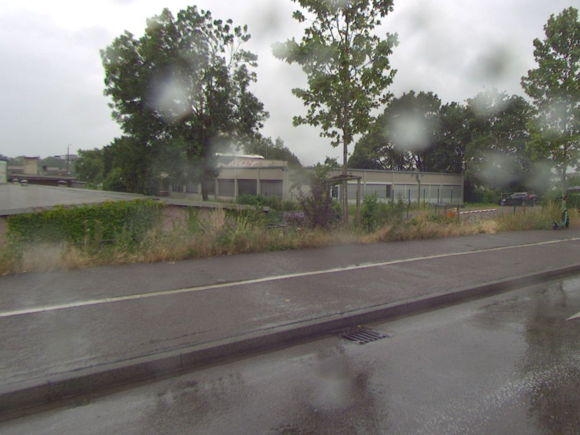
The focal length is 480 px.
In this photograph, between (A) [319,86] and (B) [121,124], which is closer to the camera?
(A) [319,86]

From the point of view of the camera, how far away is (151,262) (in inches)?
319

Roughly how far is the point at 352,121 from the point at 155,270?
760 cm

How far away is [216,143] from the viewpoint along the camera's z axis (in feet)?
117

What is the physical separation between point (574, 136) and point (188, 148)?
24.5 m

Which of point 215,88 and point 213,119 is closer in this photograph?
point 213,119

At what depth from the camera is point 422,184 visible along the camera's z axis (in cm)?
5926

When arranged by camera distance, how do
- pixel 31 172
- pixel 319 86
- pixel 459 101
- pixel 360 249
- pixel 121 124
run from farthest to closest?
1. pixel 459 101
2. pixel 31 172
3. pixel 121 124
4. pixel 319 86
5. pixel 360 249

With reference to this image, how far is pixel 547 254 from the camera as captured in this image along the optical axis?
10032mm

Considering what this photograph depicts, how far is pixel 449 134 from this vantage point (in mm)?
67441

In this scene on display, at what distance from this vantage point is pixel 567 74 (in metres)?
18.6

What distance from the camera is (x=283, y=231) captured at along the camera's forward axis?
10.2 metres

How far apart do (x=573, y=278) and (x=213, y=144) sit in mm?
30071

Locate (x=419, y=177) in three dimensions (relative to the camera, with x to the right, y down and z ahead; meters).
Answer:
(16.19, -4.81, 58.54)

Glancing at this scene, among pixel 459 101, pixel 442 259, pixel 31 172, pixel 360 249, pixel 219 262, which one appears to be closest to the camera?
pixel 219 262

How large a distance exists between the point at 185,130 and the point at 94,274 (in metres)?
27.9

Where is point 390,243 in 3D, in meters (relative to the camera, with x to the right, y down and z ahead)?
(2.36, 0.59, 11.05)

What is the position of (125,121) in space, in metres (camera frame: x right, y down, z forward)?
(-11.80, -6.68, 35.33)

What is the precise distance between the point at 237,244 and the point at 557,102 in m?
15.9

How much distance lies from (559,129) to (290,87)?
12.0m

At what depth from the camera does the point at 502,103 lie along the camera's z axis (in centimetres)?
6046

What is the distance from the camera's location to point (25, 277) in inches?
271

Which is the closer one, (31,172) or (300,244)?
(300,244)
